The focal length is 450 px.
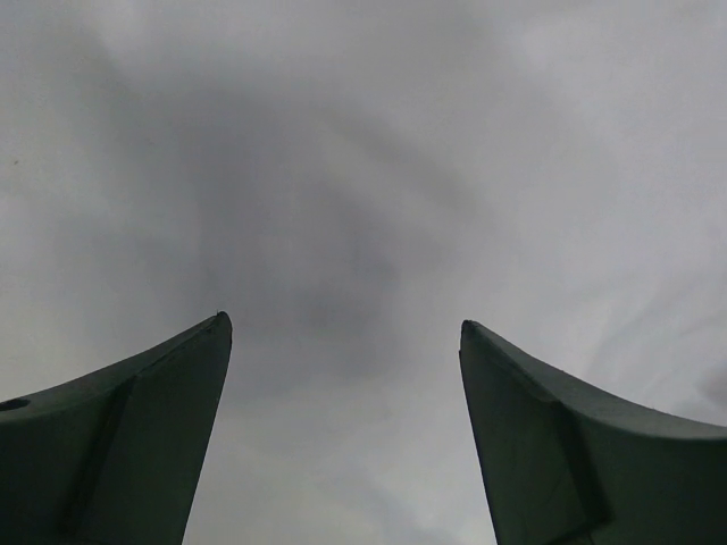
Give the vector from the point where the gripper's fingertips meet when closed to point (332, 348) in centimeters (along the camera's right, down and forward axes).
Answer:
(-0.9, 1.8, 7.0)

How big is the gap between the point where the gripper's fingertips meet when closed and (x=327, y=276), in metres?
0.058

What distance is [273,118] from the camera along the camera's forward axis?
0.169m

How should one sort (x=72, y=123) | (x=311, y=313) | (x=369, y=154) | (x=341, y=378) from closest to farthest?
(x=72, y=123) → (x=369, y=154) → (x=311, y=313) → (x=341, y=378)

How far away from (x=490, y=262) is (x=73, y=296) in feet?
0.621

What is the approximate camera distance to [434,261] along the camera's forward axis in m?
0.220

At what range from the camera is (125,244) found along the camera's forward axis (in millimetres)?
169

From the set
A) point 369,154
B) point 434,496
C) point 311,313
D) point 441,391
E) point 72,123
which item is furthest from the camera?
point 434,496

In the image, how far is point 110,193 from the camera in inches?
6.32

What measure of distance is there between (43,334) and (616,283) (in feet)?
0.980

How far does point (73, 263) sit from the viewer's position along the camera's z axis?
16.5 centimetres

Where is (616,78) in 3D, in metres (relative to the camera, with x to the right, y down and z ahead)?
(0.124, -0.095, 0.214)

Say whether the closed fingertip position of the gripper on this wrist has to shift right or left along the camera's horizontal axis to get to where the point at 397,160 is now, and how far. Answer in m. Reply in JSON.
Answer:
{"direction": "right", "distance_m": 0.021}

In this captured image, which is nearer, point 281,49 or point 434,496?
point 281,49

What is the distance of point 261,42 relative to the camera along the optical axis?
0.518ft

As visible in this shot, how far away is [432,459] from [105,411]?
0.238 metres

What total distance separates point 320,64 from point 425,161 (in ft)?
0.199

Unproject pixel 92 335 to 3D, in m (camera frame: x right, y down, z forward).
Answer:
(-0.109, 0.024, 0.178)

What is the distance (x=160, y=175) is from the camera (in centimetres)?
16.4

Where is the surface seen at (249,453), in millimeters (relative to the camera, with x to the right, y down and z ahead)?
(-58, 92, 228)

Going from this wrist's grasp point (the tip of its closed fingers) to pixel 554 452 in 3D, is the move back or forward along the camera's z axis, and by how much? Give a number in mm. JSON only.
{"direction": "back", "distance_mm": 73}

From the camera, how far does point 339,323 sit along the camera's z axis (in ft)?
0.706

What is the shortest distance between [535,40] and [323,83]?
0.098 meters

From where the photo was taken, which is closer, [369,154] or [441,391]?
[369,154]

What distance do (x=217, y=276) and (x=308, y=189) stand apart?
53mm

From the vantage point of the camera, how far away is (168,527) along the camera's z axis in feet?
0.340

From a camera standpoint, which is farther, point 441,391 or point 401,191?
point 441,391
